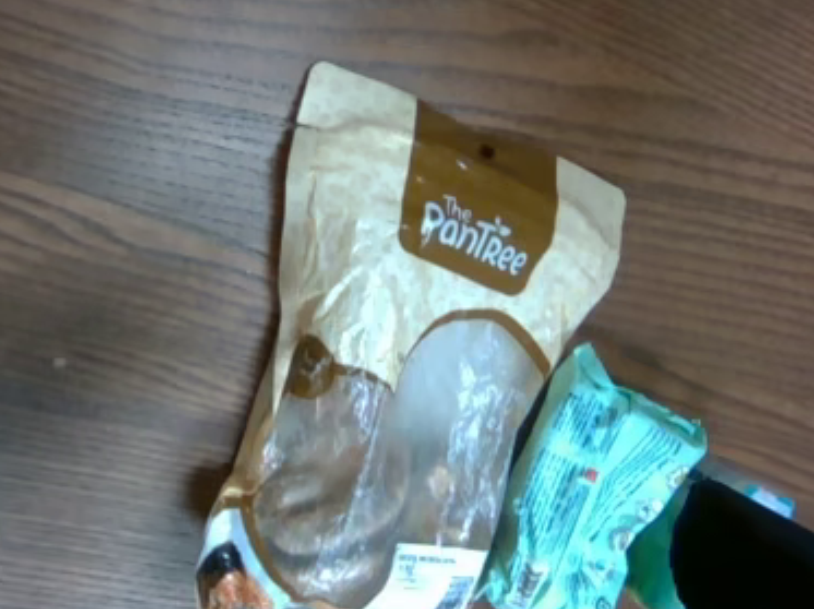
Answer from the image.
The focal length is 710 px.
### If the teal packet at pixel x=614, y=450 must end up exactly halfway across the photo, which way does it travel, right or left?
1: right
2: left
2

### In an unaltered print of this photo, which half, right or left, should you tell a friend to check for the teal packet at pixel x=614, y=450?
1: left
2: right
2

